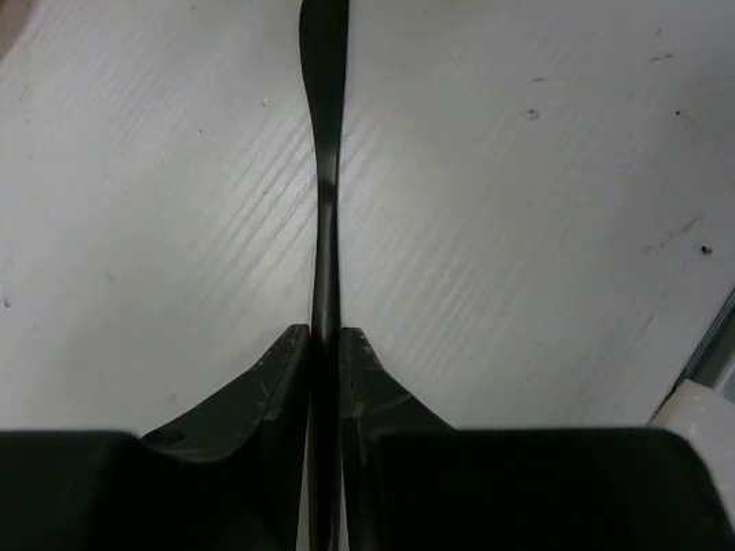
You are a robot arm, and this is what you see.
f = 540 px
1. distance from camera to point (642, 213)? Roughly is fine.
16 cm
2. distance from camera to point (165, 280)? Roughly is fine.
16 cm
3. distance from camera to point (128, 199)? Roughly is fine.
16 cm
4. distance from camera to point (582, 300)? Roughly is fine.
15 cm
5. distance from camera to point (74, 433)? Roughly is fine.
3 cm
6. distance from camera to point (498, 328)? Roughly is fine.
15 cm
